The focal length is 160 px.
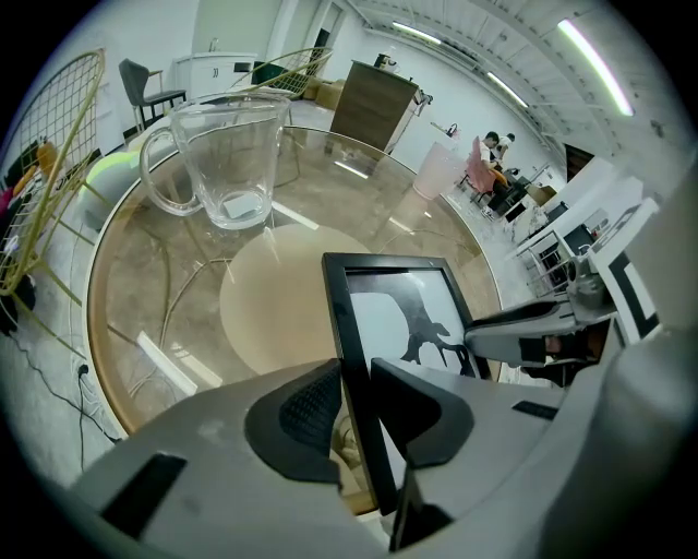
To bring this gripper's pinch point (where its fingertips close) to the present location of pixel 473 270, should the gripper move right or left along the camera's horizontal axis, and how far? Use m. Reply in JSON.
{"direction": "right", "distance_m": 0.225}

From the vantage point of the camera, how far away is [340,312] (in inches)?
4.38

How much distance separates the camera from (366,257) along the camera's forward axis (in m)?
0.132

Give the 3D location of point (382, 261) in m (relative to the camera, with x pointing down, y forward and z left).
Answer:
(-0.016, 0.135, -0.025)

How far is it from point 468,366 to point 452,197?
90.10 inches

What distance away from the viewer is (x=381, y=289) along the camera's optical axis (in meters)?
0.128

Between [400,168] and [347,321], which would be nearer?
[347,321]

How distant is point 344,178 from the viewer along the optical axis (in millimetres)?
353

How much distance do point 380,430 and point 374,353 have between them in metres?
0.055

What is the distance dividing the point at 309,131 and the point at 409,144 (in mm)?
2566

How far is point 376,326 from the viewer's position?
117mm

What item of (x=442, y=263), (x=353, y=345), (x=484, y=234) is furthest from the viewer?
(x=484, y=234)

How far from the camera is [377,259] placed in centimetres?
13.4

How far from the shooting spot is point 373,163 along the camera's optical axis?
356 mm

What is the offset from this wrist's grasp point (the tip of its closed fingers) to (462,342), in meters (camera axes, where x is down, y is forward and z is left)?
(0.002, 0.017, -0.091)

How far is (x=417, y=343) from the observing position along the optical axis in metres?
0.121

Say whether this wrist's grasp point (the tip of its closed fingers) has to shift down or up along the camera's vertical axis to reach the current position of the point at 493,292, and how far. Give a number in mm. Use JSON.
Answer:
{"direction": "up", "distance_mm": 33}

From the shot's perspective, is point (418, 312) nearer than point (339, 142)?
Yes

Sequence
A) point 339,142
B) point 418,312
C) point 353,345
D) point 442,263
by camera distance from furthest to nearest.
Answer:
1. point 339,142
2. point 442,263
3. point 418,312
4. point 353,345

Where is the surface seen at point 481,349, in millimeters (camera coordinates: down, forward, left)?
(61, 116, -113)

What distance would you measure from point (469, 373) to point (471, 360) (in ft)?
0.041

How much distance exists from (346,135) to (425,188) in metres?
1.155

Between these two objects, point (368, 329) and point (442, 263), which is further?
point (442, 263)

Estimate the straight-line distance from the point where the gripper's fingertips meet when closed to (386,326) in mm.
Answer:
27

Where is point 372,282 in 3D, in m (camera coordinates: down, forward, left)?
(0.001, 0.128, -0.016)

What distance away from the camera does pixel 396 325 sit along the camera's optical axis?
12.2cm

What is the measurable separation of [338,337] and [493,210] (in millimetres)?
3135
